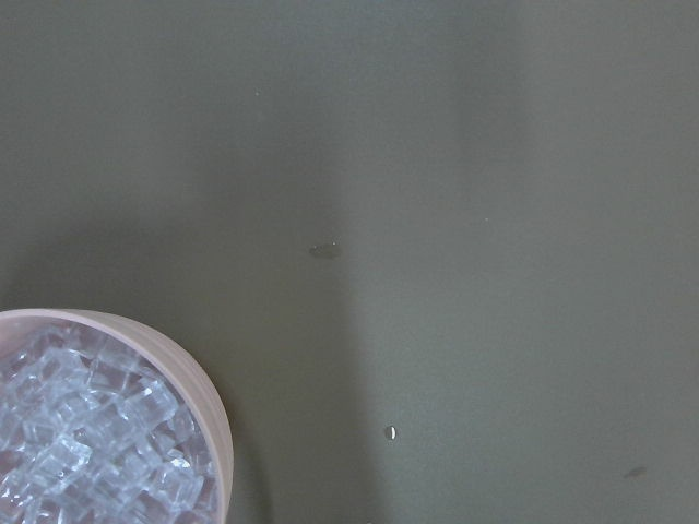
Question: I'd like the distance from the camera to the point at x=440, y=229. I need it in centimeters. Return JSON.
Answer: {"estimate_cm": 34.0}

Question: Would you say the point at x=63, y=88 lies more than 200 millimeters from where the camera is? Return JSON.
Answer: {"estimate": true}

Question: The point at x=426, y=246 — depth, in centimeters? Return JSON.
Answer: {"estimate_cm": 34.2}

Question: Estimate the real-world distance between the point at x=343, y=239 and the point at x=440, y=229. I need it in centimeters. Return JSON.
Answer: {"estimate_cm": 6.6}

